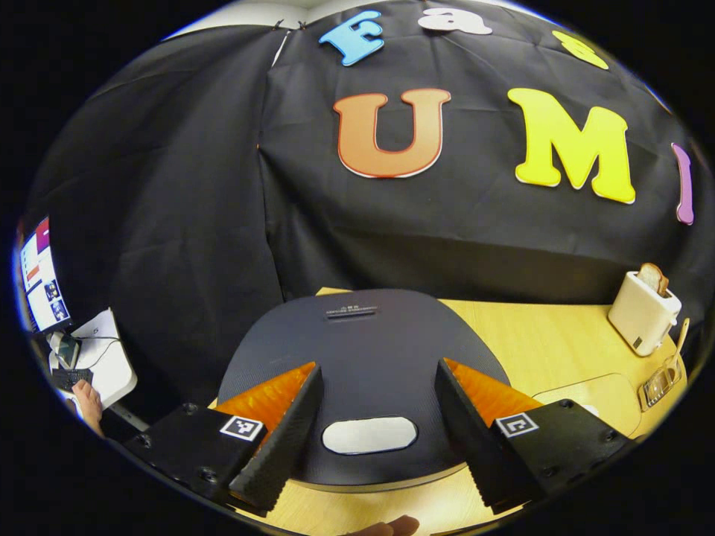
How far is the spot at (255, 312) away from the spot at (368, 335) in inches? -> around 27 in
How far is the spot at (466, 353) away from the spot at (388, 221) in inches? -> around 17 in
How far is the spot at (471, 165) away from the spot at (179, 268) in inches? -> around 33 in
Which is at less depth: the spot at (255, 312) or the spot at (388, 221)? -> the spot at (388, 221)
